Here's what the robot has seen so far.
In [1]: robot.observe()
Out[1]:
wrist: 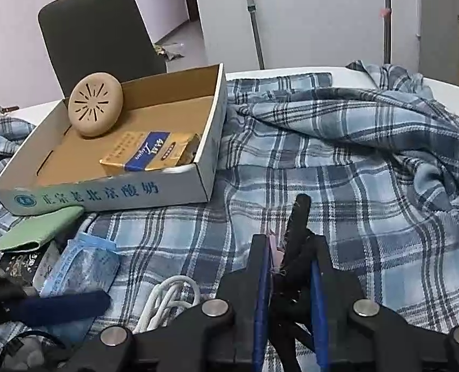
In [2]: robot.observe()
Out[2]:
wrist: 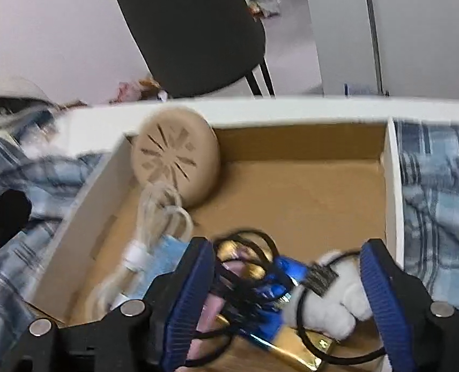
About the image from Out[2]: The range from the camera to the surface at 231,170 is 28 centimeters.
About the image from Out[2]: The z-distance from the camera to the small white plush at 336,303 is 14 centimeters.
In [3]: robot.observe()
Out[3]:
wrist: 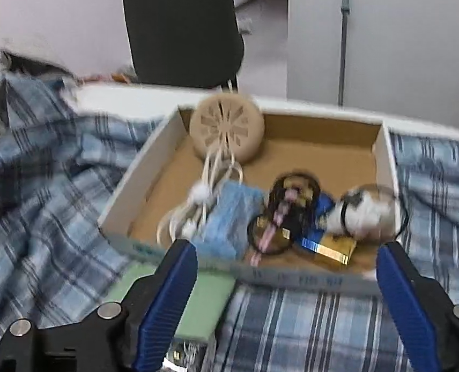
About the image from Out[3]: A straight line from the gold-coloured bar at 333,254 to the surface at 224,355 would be 12 centimeters long.
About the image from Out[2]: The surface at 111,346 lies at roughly 7 centimeters from the camera.
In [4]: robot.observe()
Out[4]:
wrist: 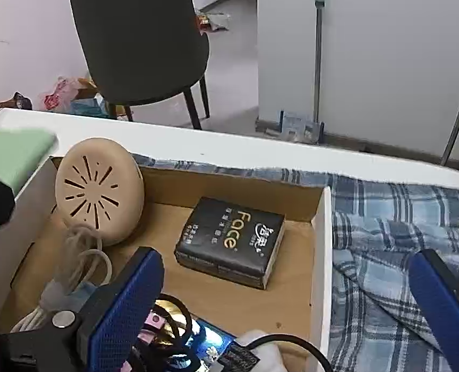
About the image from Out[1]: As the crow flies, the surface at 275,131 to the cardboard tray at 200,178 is 12 centimeters.
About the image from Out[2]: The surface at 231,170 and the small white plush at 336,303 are 16 centimeters apart.
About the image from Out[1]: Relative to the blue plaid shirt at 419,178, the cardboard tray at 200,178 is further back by 4 centimeters.
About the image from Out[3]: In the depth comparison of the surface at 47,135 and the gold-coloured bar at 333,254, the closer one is the gold-coloured bar at 333,254.
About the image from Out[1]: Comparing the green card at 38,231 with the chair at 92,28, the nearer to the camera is the green card.
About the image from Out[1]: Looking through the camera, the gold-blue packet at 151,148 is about 30 centimeters away.
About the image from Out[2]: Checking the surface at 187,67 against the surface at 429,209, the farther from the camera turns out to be the surface at 187,67.
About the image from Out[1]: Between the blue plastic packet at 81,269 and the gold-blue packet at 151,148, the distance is 14 centimeters.
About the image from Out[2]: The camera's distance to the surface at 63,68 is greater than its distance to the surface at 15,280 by 135 centimeters.
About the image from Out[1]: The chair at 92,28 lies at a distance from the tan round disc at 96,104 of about 80 centimeters.
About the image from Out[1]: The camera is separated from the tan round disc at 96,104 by 38 centimeters.
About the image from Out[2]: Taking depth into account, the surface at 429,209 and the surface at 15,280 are 36 centimeters apart.
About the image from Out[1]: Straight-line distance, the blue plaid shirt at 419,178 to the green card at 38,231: 29 centimeters.
